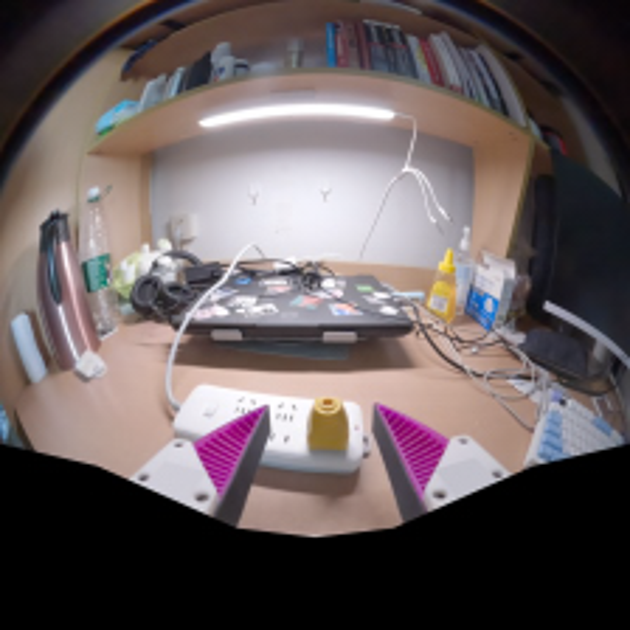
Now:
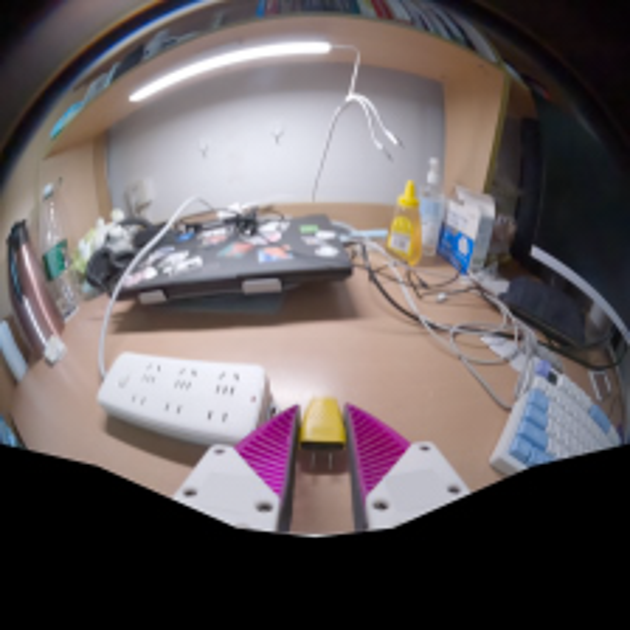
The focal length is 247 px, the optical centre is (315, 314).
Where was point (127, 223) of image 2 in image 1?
[173, 255]
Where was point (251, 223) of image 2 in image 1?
[316, 278]
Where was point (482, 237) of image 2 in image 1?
[505, 297]
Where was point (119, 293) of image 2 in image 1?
[187, 326]
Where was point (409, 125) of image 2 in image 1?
[440, 190]
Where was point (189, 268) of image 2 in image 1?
[265, 313]
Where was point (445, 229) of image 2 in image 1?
[473, 290]
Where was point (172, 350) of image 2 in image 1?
[250, 387]
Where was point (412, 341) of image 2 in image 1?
[457, 385]
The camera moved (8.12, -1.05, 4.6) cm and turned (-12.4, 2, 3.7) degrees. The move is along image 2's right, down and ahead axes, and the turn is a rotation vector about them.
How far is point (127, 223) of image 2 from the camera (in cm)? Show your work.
Match in image 1: (173, 255)
Lens distortion: too large to triangulate
Estimated depth ≈ 44.7 cm
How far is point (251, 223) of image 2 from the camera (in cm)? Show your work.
Match in image 1: (316, 278)
Lens distortion: too large to triangulate
Estimated depth ≈ 36.2 cm
